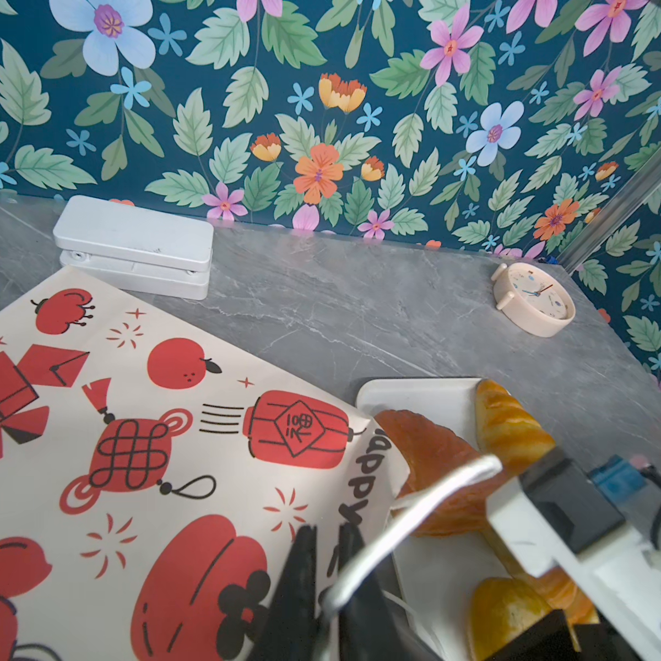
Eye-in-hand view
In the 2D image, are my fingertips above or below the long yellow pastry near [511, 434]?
below
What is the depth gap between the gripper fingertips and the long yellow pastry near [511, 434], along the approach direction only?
0.236 m
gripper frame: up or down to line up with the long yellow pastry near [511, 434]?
down
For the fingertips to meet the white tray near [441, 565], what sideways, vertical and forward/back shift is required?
0.099 m right, 0.223 m down and 0.139 m forward
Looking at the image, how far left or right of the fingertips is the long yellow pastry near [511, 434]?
0.193 m right
